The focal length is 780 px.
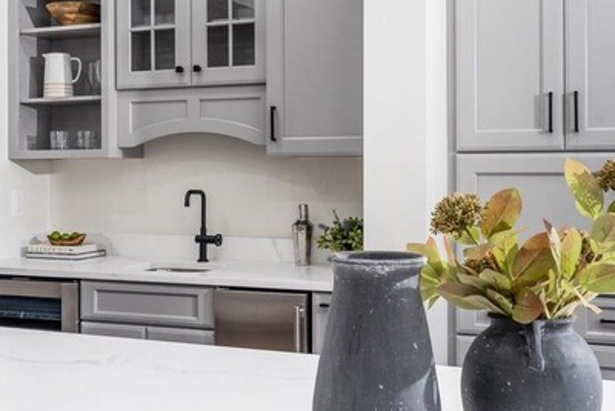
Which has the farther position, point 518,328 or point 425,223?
point 425,223

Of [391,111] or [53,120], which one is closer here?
[391,111]

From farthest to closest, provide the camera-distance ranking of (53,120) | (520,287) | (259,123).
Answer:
(53,120)
(259,123)
(520,287)

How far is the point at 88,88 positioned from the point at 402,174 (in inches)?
66.5

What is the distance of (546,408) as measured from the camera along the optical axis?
0.80 meters

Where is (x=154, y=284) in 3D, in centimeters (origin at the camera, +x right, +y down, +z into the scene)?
(-59, 30, 303)

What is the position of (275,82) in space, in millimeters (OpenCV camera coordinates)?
(-125, -486, 3077)

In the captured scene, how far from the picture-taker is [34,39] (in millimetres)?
3615

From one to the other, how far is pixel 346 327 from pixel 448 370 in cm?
63

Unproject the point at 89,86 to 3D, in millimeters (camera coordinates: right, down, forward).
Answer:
(-1018, -554, 3614)

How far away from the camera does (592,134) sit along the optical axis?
2.74m

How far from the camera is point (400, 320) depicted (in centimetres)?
77

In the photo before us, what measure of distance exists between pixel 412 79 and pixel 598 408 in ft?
6.43

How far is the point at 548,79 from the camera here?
9.12 ft

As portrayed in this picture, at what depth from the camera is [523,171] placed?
2.81 m

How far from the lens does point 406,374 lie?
2.48 feet

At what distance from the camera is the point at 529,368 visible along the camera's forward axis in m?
0.80

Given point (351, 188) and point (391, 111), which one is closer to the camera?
point (391, 111)

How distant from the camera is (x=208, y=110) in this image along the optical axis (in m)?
3.26

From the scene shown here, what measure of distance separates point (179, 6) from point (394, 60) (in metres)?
1.08

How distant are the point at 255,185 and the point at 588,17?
1.54m

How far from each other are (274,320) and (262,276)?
190 millimetres

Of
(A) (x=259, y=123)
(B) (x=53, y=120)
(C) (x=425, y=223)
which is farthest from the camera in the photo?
(B) (x=53, y=120)
